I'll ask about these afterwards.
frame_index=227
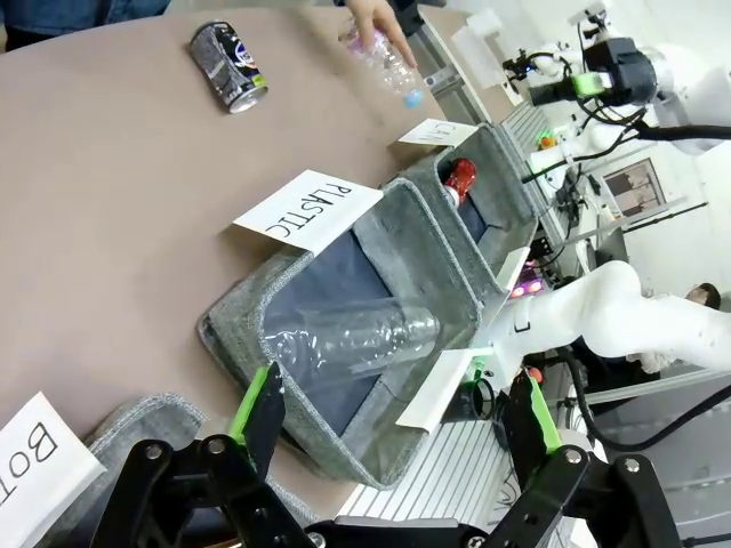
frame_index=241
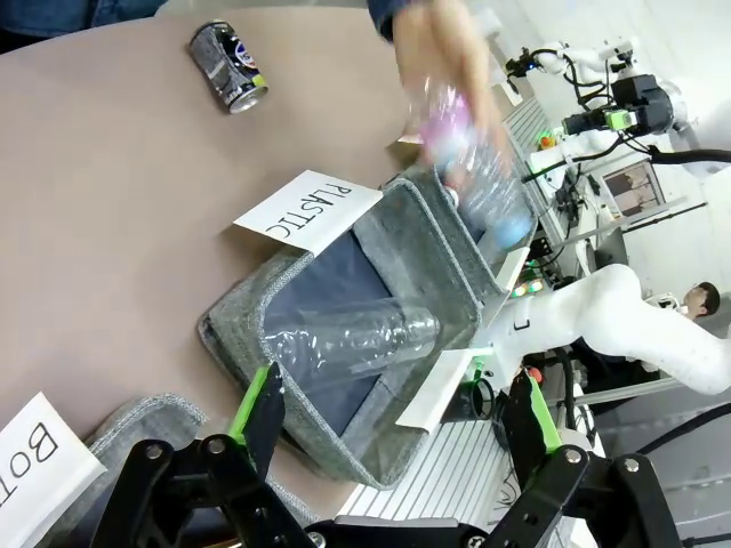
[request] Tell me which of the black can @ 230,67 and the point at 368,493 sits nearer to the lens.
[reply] The black can @ 230,67, by the look of it.
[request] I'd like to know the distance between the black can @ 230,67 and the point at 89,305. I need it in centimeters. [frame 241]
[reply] About 29.3 cm.
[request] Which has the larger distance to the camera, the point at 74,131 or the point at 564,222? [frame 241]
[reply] I think the point at 564,222.
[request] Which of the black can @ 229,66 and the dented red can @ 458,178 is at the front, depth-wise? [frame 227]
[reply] Closer: the black can
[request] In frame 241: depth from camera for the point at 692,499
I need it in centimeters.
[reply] 187.9 cm.
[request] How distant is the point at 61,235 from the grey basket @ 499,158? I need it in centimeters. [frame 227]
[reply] Looks like 70.8 cm.
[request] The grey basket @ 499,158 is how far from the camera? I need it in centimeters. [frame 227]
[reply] The grey basket @ 499,158 sits about 73.3 cm away.
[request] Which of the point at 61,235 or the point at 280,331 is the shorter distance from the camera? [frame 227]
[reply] Pretty sure it's the point at 61,235.
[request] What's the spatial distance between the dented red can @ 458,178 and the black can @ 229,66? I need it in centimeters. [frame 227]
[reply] Roughly 42.8 cm in a straight line.
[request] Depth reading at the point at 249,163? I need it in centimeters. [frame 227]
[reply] 44.6 cm, roughly.
